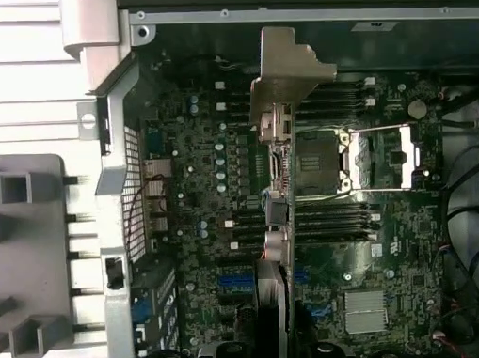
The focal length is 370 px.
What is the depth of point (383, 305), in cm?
39.2
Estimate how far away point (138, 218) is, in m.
0.322
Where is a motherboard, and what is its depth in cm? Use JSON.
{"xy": [192, 167], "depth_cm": 36.5}
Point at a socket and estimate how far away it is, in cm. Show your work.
Position in the image: (320, 156)
Endpoints: (317, 131), (317, 194)
Apparent span = 194 - 131 = 63 px
Real span ≈ 6.5 cm
Distance from the camera = focal length · real span / apparent span = 370 · 6.5 / 63 = 38.2 cm
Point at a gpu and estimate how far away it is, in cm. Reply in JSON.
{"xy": [277, 260], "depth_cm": 15.5}
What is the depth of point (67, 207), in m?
0.389
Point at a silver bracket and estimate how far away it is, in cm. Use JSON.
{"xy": [287, 69], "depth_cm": 11.9}
